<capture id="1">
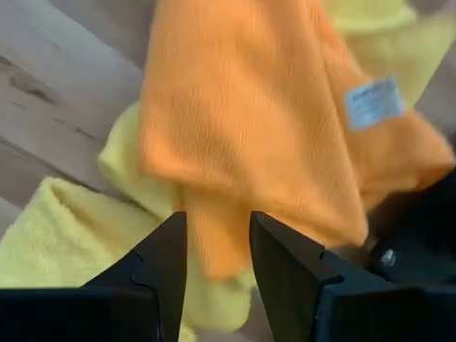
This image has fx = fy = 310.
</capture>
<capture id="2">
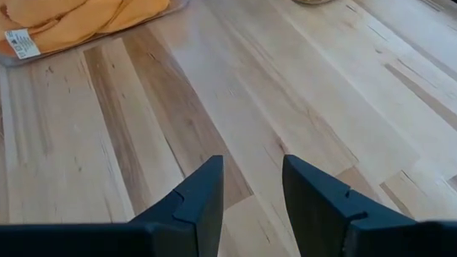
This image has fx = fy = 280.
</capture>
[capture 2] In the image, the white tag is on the left.
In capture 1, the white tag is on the right.
